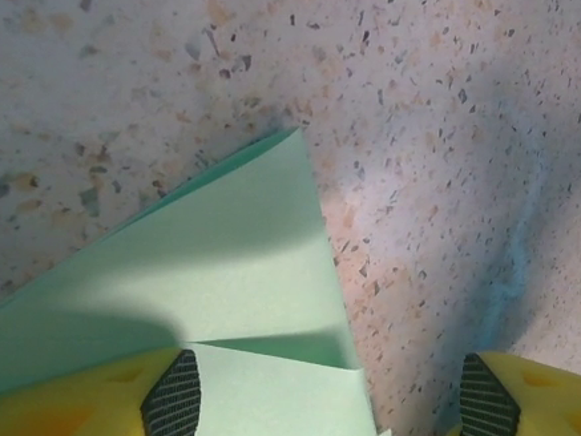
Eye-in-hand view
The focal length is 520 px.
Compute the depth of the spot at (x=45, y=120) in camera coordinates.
0.07 meters
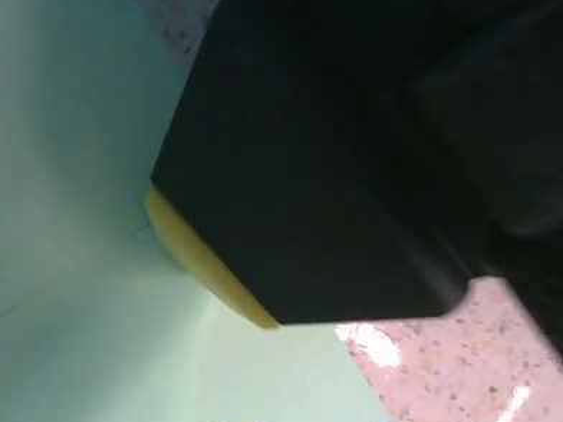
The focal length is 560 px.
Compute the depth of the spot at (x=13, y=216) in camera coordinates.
0.12 meters
